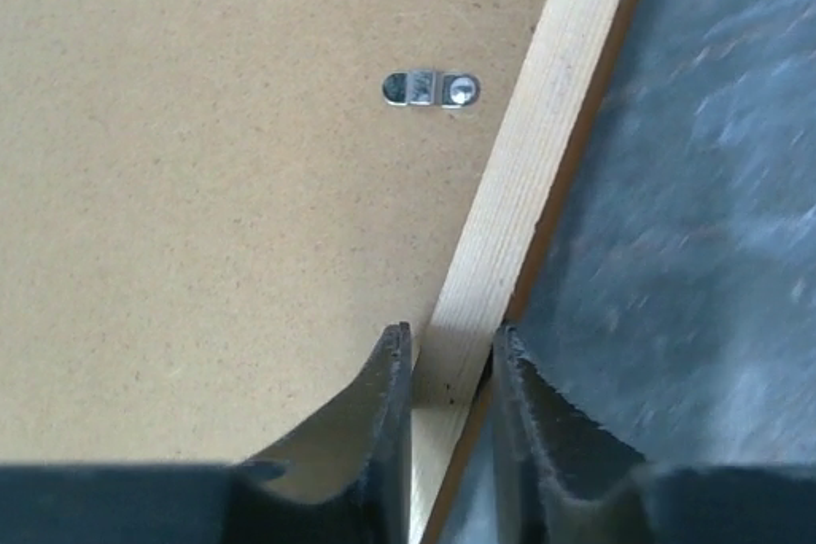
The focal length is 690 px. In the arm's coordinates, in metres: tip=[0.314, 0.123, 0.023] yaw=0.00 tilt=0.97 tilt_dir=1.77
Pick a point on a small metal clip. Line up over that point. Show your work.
Small metal clip: pixel (423, 86)
Spot straight below the gripper: (459, 341)
Error right in the picture: about -0.009 m
Error up in the picture: about 0.059 m
Picture right, in the arm's axes = (cos(yaw), sin(yaw)) = (cos(0.00), sin(0.00)) = (1.000, 0.000)
Picture up, in the arm's axes = (-sin(yaw), cos(yaw)) = (0.000, 1.000)
Move = error right * picture right + error up * picture up = -0.009 * (1.000, 0.000) + 0.059 * (0.000, 1.000) = (-0.009, 0.059) m
New position = tip + move = (0.314, 0.123) + (-0.009, 0.059) = (0.305, 0.182) m
Length of the move = sqrt((-0.009)^2 + 0.059^2) = 0.060 m
Lined up before moving (within 0.02 m)? 0.060 >= 0.02, so no
